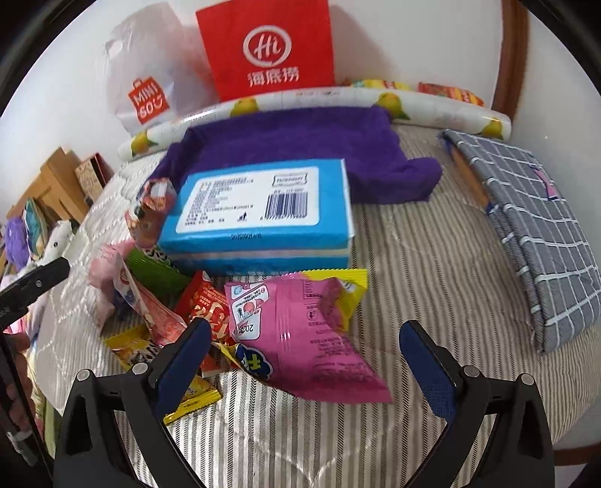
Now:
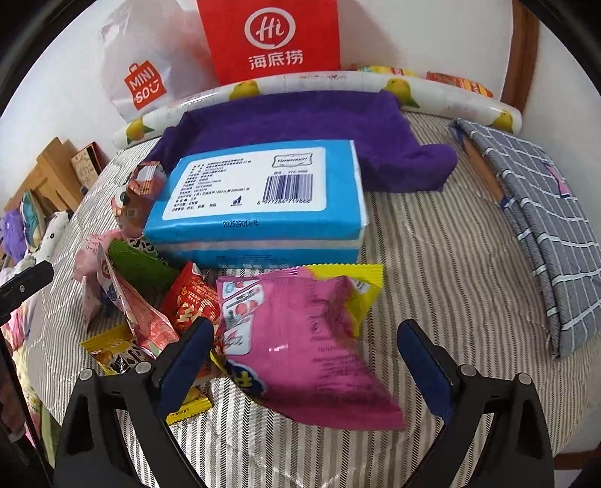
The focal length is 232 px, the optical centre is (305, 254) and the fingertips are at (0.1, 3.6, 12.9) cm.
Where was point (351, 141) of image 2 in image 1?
[342, 161]
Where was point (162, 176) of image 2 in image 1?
[172, 193]
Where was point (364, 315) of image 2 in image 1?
[353, 312]
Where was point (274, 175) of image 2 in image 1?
[274, 193]
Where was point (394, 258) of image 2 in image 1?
[382, 263]
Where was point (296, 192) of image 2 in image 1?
[293, 209]
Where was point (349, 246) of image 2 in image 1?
[340, 254]
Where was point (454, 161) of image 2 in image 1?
[439, 172]
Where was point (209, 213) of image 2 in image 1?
[218, 227]
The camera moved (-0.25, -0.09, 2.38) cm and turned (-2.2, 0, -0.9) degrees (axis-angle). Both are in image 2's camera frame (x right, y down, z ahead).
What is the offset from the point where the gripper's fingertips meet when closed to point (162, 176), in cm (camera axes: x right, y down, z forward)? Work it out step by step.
In image 1: (172, 193)
Lens distortion: too large to triangulate
Estimated depth ≈ 16.0 cm
Right of the camera ≈ -12.1 cm
Down from the camera ≈ -6.6 cm
Offset = (right, down, depth) - fingertips = (-12.1, -6.6, 16.0) - (0.1, 3.6, 12.9) = (-12.2, -10.2, 3.1) cm
Between the fingers? no
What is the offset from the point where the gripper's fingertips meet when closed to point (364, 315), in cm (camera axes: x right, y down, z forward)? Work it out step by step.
In image 1: (353, 312)
Lens distortion: too large to triangulate
Estimated depth ≈ 12.8 cm
Right of the camera ≈ 3.5 cm
Down from the camera ≈ 3.5 cm
Offset = (right, down, depth) - fingertips = (3.5, 3.5, 12.8) - (0.1, 3.6, 12.9) = (3.4, -0.1, -0.1) cm
Between the fingers? maybe
